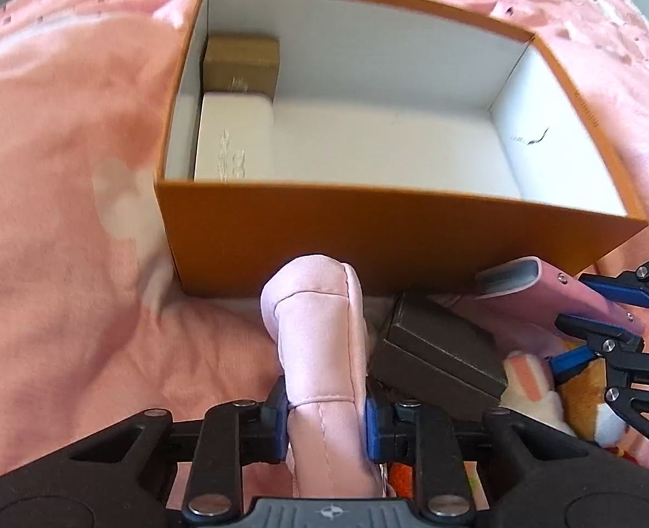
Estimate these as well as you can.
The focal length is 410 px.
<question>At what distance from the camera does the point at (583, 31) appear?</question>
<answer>Measured from the camera, the point at (583, 31) is 57.3 centimeters away.</answer>
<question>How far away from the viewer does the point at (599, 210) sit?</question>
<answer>The distance between the lens and the point at (599, 210) is 25.2 centimeters.</answer>
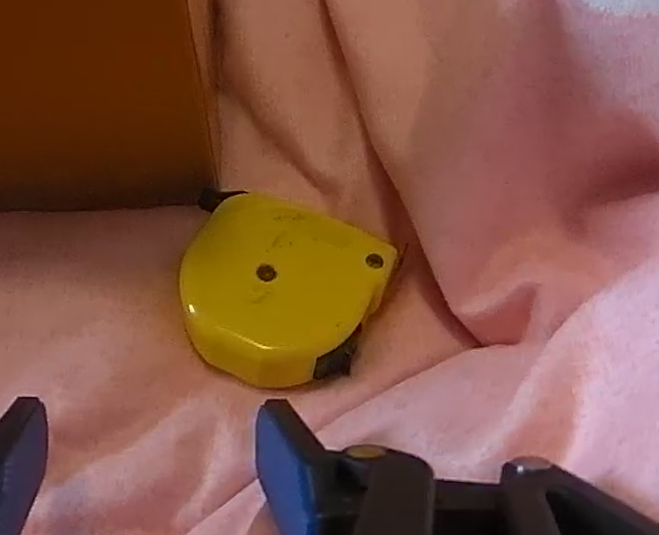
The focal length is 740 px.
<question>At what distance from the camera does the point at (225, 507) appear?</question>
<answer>Measured from the camera, the point at (225, 507) is 17.8 centimeters away.</answer>
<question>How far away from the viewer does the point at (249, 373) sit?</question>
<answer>The distance between the lens and the point at (249, 373) is 19.4 centimeters.</answer>
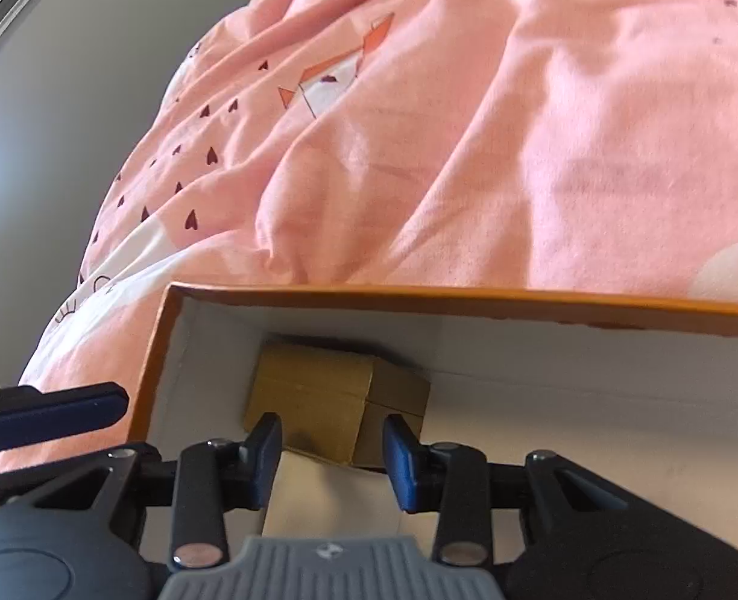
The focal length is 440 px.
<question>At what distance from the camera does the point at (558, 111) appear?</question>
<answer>Measured from the camera, the point at (558, 111) is 18.4 centimeters away.</answer>
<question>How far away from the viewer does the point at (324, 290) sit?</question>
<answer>The distance between the lens and the point at (324, 290) is 11.5 centimeters.</answer>
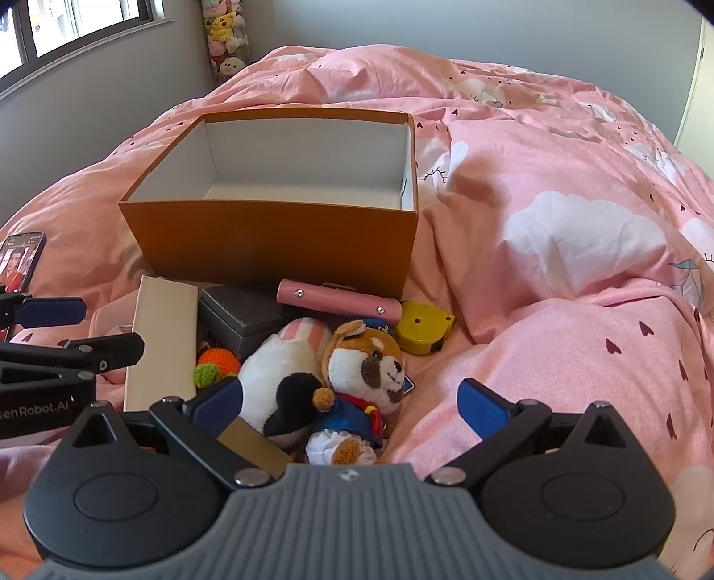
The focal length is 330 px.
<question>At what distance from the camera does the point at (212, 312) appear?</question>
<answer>Measured from the camera, the point at (212, 312) is 27.5 centimeters away.</answer>
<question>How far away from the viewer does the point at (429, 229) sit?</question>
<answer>The distance between the lens and the point at (429, 229) is 39.1 centimeters.</answer>
